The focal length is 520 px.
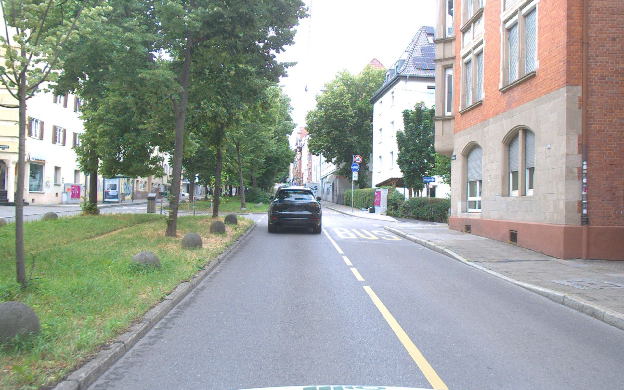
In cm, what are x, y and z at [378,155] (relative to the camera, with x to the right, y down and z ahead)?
(651, -366, 5567)

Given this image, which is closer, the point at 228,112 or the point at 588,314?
the point at 588,314

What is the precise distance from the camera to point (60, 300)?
6023 mm

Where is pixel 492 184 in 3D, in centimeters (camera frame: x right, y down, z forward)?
(598, -25, 1790)

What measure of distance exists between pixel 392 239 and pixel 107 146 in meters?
10.4

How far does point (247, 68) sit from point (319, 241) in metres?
5.61

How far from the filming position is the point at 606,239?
12.9 m

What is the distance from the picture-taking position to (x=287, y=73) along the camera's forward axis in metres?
16.4

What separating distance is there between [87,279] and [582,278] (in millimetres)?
8697

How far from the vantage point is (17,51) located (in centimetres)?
605

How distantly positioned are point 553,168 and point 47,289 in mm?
12104

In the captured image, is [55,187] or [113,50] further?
[55,187]

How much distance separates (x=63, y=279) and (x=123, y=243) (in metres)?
4.92

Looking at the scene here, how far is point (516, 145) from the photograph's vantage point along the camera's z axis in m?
16.4

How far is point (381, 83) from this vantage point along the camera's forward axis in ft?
201

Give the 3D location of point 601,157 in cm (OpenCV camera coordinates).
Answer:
(705, -81, 1301)

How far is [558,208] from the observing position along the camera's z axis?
44.1 feet

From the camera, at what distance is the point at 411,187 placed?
39956 mm

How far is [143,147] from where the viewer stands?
18.7 metres

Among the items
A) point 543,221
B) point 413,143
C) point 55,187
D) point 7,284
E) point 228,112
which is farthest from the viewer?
point 55,187

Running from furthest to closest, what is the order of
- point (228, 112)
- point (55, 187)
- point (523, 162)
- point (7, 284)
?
point (55, 187) > point (228, 112) > point (523, 162) > point (7, 284)

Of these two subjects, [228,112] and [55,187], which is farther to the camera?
[55,187]

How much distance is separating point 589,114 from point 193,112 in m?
13.6
